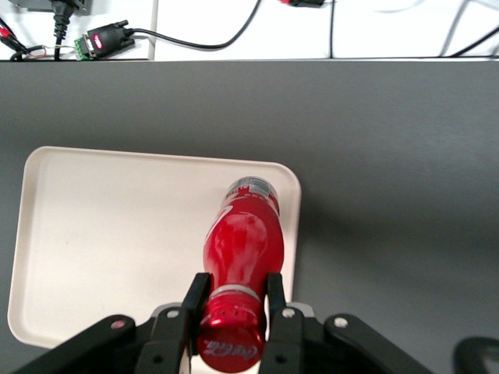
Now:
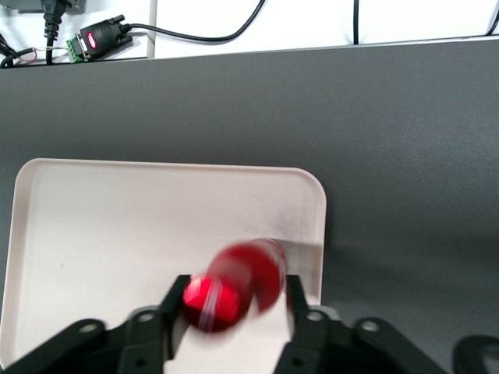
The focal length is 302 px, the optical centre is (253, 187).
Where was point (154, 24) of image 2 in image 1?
[155, 30]
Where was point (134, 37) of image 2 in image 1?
[136, 40]
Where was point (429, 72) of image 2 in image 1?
[391, 85]
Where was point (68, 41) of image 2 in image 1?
[75, 41]
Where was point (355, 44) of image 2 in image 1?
[330, 58]
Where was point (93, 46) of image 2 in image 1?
[99, 46]
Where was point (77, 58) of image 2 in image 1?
[83, 57]
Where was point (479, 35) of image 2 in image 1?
[432, 56]
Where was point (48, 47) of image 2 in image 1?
[57, 46]
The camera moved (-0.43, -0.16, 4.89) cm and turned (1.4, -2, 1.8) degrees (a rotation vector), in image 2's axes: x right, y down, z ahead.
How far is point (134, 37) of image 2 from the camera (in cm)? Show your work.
Same point in image 1: (136, 40)
Lens distortion: small
Corrected for the turn = (136, 40) rotated by (-1.4, 2, -1.8) degrees = (145, 54)
Shift in y = 54 − 37 = 17 px
Pixels from centre = 54 − 187 = -133 px
Depth = (focal length × move down − pixels from centre × move ahead) / shift = (302 × (-0.16) − (-133) × 4.89) / 17 = (-48.32 − (-650.37)) / 17 = 602.05 / 17 = 35.4 cm
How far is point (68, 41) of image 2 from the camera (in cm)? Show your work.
Same point in image 1: (75, 41)
Lens distortion: small
Corrected for the turn = (75, 41) rotated by (-1.4, 2, -1.8) degrees = (87, 58)
Shift in x = 87 − 68 = 19 px
Pixels from centre = 87 − 253 = -166 px
Depth = (focal length × move right − pixels from centre × move ahead) / shift = (302 × (-0.43) − (-166) × 4.89) / 19 = (-129.86 − (-811.74)) / 19 = 681.88 / 19 = 35.9 cm
